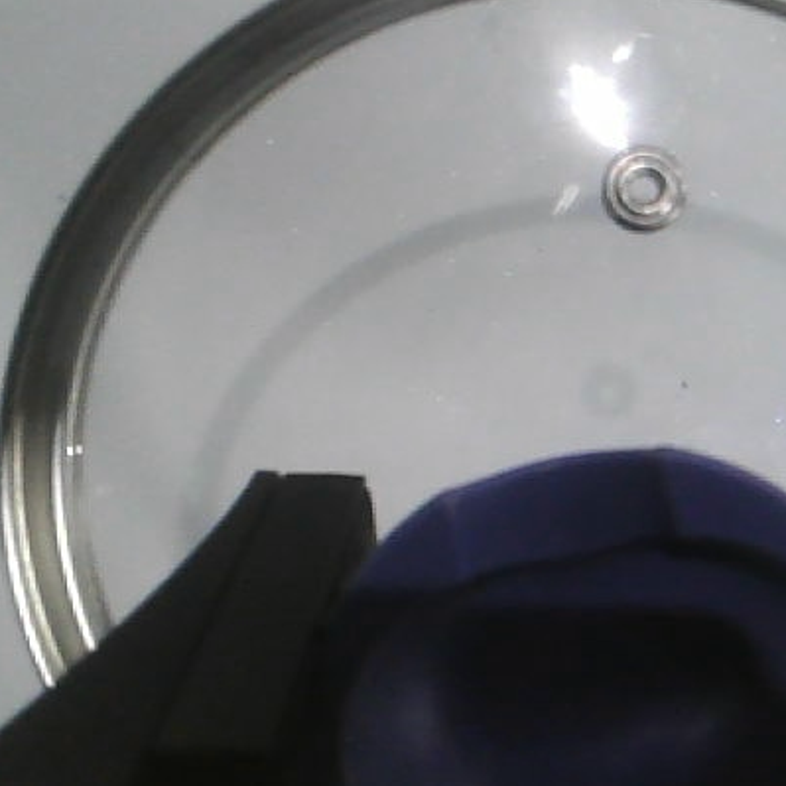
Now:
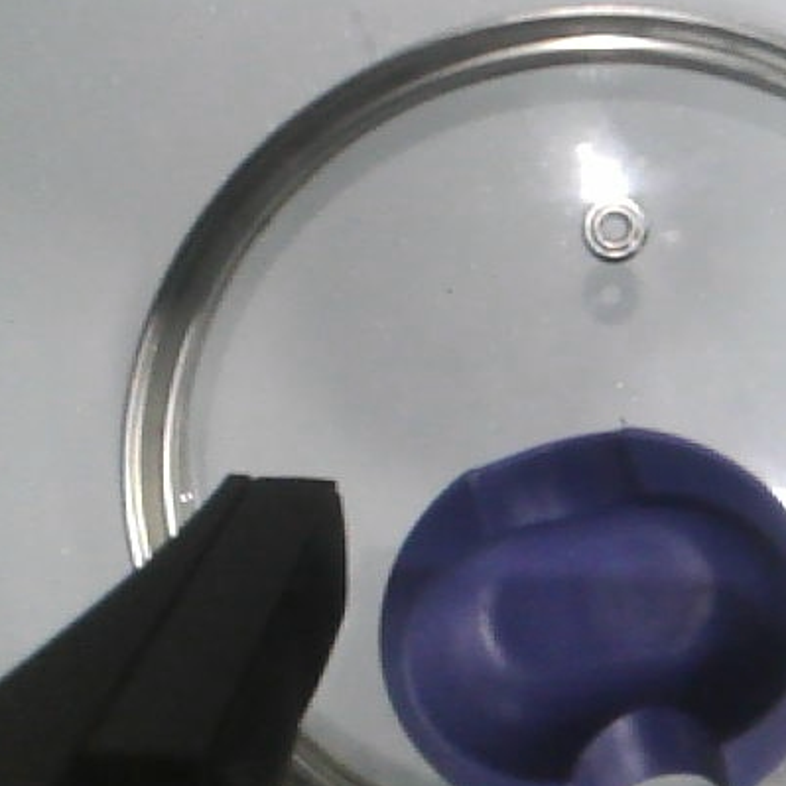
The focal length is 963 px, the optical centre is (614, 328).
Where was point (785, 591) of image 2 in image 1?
moved
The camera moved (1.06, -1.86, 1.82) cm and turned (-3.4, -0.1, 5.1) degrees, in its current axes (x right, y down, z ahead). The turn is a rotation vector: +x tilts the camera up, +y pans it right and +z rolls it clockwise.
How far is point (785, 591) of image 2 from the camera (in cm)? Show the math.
In image 1: it moved, so can't triangulate
Depth by eye ≈ 13.1 cm
